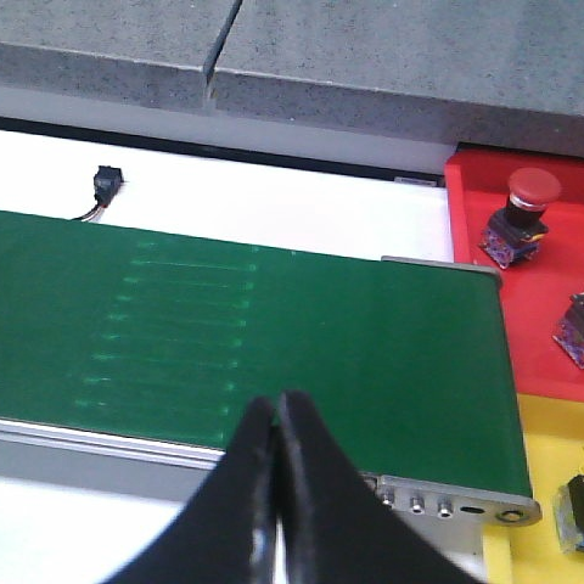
Q: From the yellow tray at pixel x=570, y=434, is the gripper toward the left or right edge of the image?
a: left
b: right
A: a
Q: Considering only the vertical axis of the image, is the yellow tray at pixel x=570, y=434 down or up from the red button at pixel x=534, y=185?
a: down
b: up
A: a
Q: Identify the direction, left or right, in which the red button must move to be horizontally centred in the picture.
a: left
b: right
A: a
